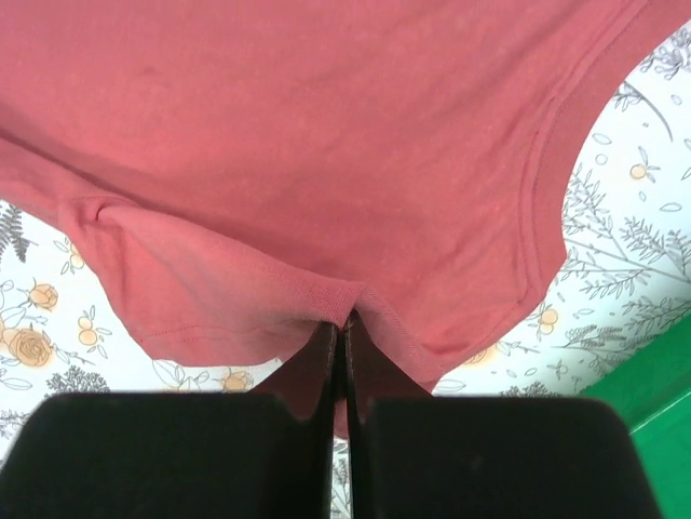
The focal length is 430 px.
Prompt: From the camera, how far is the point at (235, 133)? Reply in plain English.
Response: Its depth is about 0.248 m.

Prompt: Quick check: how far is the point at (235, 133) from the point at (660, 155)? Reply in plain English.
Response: It comes to 0.244 m.

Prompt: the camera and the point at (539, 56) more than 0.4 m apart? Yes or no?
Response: No

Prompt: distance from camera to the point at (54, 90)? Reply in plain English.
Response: That's 0.249 m.

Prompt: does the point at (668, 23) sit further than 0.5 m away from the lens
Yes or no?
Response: No

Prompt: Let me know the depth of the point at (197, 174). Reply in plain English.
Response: 0.255 m.

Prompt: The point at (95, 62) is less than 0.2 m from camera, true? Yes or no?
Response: No

